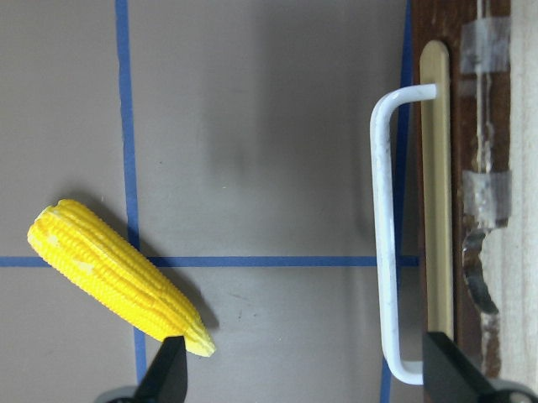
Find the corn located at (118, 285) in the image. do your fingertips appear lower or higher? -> Lower.
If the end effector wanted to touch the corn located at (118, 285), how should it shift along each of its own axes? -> Left 13.7 cm, then down 2.6 cm, then forward 15.0 cm.
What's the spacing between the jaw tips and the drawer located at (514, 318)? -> 10.7 cm.
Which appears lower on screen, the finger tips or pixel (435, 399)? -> Pixel (435, 399).
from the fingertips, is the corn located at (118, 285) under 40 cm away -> Yes.
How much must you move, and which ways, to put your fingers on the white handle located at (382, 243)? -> Right 4.8 cm, then up 3.0 cm, then forward 5.6 cm.
